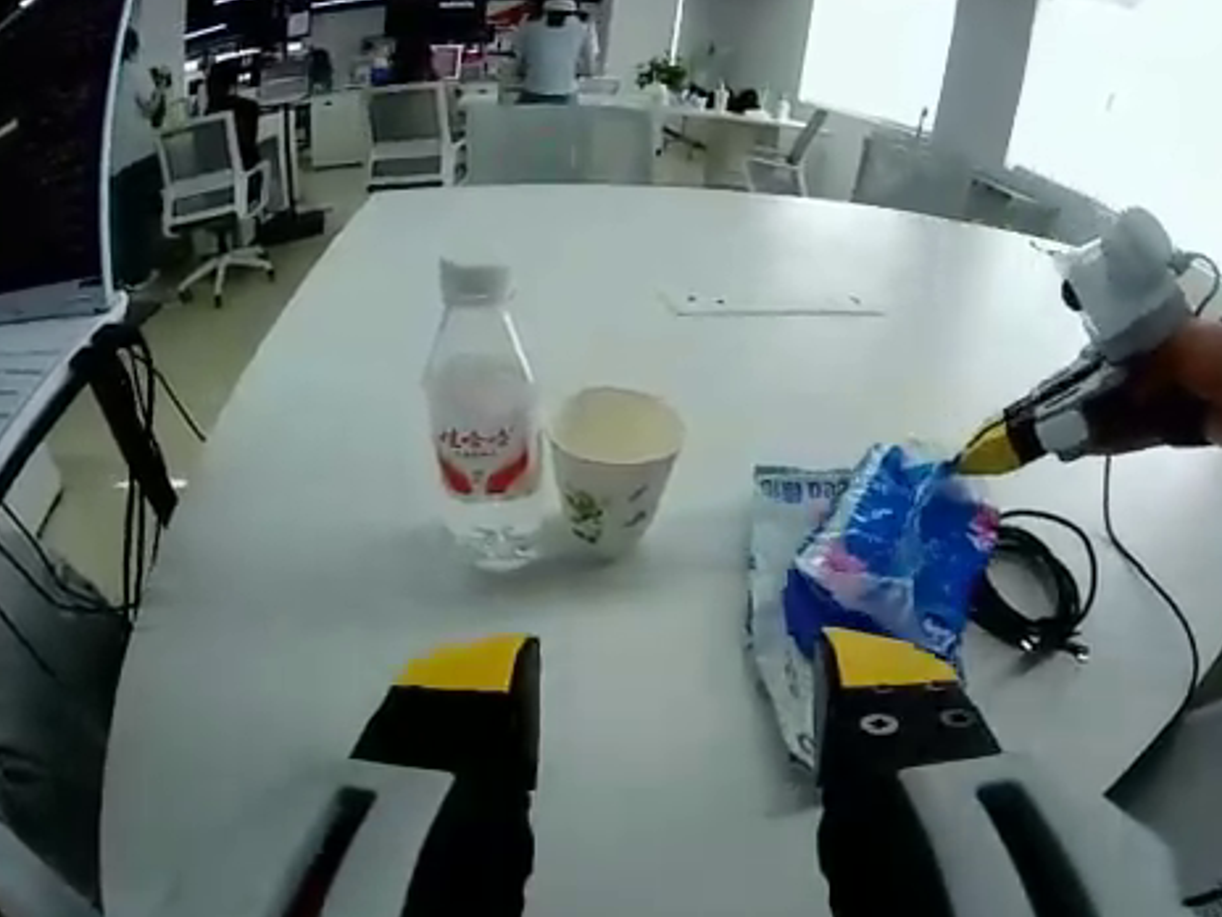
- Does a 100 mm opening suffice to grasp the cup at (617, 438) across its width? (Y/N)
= Y.
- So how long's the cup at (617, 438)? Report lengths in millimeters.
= 96
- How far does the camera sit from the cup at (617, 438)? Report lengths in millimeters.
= 315
